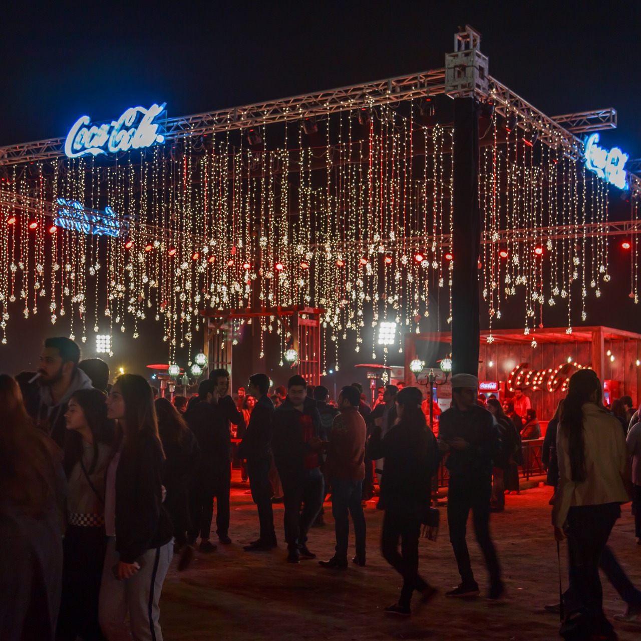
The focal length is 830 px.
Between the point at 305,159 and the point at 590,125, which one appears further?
the point at 305,159

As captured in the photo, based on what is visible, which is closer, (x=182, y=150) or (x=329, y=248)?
(x=182, y=150)

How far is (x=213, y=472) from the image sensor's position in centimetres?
748

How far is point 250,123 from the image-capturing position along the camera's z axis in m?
14.9

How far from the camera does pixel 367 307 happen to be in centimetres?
2867

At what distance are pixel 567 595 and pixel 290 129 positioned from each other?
1368 centimetres

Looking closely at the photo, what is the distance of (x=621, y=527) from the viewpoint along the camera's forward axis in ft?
30.7

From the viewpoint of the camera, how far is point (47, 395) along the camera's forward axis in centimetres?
440

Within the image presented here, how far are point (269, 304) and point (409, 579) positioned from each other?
21591mm

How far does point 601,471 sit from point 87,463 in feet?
9.12

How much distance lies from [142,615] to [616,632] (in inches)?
118

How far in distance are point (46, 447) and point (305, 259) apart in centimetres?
2355

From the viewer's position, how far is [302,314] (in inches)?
775

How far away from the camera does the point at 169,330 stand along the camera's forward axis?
26984mm

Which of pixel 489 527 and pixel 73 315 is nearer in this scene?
pixel 489 527

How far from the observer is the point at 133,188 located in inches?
819

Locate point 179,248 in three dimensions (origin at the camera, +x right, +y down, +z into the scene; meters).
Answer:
(-4.25, -2.17, 24.92)

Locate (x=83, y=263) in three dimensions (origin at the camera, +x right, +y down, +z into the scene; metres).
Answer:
(-6.69, -1.62, 23.42)

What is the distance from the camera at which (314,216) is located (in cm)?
2383

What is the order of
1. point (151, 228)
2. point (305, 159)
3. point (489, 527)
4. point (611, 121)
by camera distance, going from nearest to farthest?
point (489, 527)
point (611, 121)
point (305, 159)
point (151, 228)

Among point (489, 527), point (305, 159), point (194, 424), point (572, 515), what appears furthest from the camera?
point (305, 159)

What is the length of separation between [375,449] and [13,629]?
3.22 metres

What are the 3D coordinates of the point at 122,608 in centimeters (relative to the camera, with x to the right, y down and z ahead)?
(-81, 117, 339)
